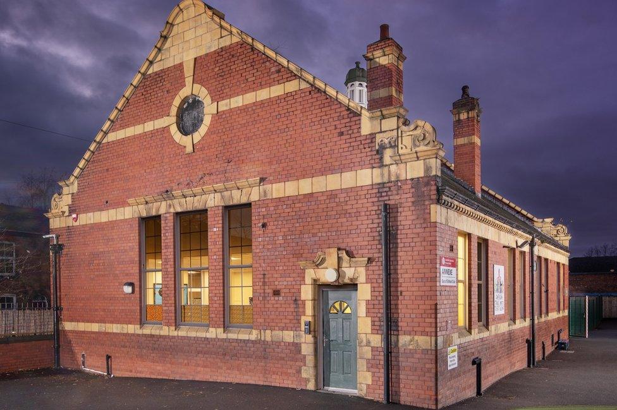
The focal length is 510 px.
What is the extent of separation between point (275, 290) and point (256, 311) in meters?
0.73

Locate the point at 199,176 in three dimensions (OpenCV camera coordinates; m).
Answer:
(-2.67, -0.70, 12.44)

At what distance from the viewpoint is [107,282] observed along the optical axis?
14.1 meters

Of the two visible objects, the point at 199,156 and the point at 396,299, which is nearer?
the point at 396,299

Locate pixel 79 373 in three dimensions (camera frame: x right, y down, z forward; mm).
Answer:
(-6395, 4693, 14203)

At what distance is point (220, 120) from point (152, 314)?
539 centimetres

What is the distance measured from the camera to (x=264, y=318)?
11.0m

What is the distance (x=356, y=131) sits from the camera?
32.9ft

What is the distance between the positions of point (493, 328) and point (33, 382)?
11307 mm

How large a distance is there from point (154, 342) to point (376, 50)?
884 centimetres

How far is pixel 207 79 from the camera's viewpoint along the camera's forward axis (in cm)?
1266

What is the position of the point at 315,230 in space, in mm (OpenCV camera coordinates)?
(136, 532, 10445)

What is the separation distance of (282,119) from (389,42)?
9.07ft

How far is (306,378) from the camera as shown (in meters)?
10.3

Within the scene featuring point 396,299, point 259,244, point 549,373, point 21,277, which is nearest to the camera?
point 396,299

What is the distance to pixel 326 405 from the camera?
907 cm

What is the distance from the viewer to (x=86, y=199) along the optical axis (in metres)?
14.9

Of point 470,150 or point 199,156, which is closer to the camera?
point 199,156

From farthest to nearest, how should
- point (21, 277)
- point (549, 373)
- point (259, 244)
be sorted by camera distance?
1. point (21, 277)
2. point (549, 373)
3. point (259, 244)

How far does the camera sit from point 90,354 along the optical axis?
1439 cm

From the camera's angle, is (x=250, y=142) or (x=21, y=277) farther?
(x=21, y=277)

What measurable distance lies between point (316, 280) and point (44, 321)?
9653 mm

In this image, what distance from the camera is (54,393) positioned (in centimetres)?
1127
